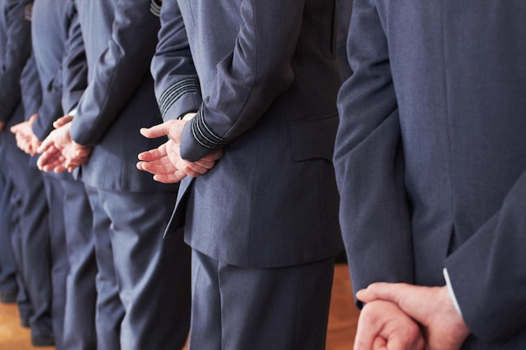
**Question:** How far back from the white shirt cuff seen at (x=451, y=291) is the uniform trouser seen at (x=34, y=239) along the optical axis?
**Answer:** Estimated 2.06 m.

**Question:** Any idea how far the white shirt cuff seen at (x=451, y=291) is from the uniform trouser seen at (x=34, y=239)?
**Answer:** The distance is about 2.37 m.

**Question:** Can you measure the spot at (x=136, y=29) to the spot at (x=269, y=73)?
**Answer:** It comes to 0.65 m.

**Question:** I'd like the distance from the camera to the spot at (x=269, y=73).
**Answer:** About 2.34 m from the camera.

**Question:** What's the distance to the spot at (x=136, y=29) from the camera position?
**Answer:** That's 2.87 m.

**Question:** Which is farther from the spot the photo was taken from, the spot at (x=133, y=33) or the spot at (x=197, y=3)?
**Answer:** The spot at (x=133, y=33), I'd say.

**Question:** distance from the spot at (x=197, y=3) to the spot at (x=133, y=33)?
**Answer:** The distance is about 0.45 m.

